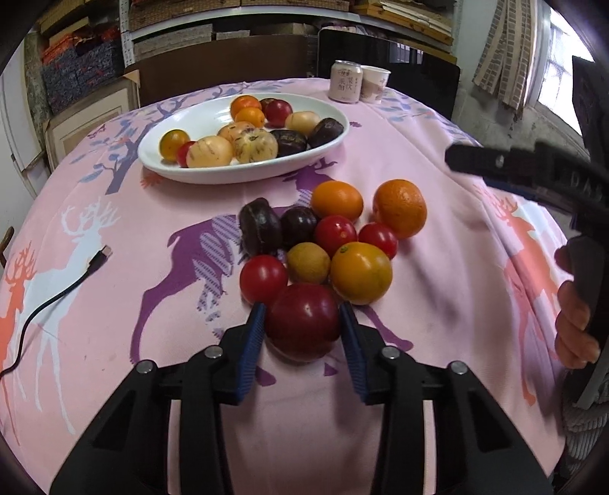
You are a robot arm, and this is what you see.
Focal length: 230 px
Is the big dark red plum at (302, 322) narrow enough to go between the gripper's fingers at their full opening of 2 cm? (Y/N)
N.
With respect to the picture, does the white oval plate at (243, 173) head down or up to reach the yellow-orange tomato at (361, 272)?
down
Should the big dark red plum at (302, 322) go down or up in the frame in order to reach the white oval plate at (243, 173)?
up
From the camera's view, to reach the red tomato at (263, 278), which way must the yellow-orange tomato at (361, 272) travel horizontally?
left
